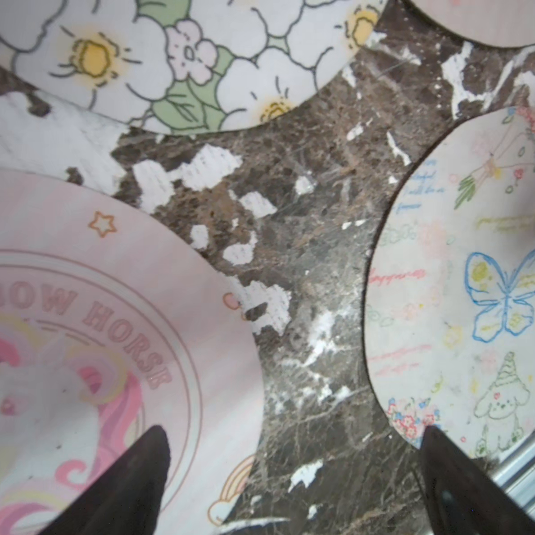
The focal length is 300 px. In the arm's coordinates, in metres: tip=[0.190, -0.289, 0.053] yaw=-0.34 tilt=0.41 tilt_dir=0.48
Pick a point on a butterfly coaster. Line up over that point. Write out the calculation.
Butterfly coaster: pixel (496, 252)
Spot straight below the gripper: (267, 370)
Error right in the image ≈ 0.124 m
Error up in the image ≈ 0.046 m
Image right, in the arm's axes = (cos(yaw), sin(yaw)) = (cos(-0.34), sin(-0.34)) = (0.943, -0.333)
Image up, in the arm's axes = (-sin(yaw), cos(yaw)) = (0.333, 0.943)
Move = error right × image right + error up × image up = 0.124 × (0.943, -0.333) + 0.046 × (0.333, 0.943) = (0.132, 0.002) m
New position = tip + move = (0.190, -0.289) + (0.132, 0.002) = (0.322, -0.287) m
Length of the move = √(0.132² + 0.002²) = 0.132 m
Lined up to begin with (within 0.02 m)? 0.132 ≥ 0.02, so no
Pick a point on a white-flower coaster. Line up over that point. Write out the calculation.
White-flower coaster: pixel (177, 66)
Spot straight below the gripper: (267, 370)
Error right in the image ≈ -0.031 m
Error up in the image ≈ 0.114 m
Image right, in the arm's axes = (cos(yaw), sin(yaw)) = (cos(-0.34), sin(-0.34)) = (0.943, -0.333)
Image up, in the arm's axes = (-sin(yaw), cos(yaw)) = (0.333, 0.943)
Move = error right × image right + error up × image up = -0.031 × (0.943, -0.333) + 0.114 × (0.333, 0.943) = (0.009, 0.118) m
New position = tip + move = (0.190, -0.289) + (0.009, 0.118) = (0.199, -0.171) m
Length of the move = √(0.009² + 0.118²) = 0.118 m
Lined up to begin with (within 0.02 m)? 0.118 ≥ 0.02, so no
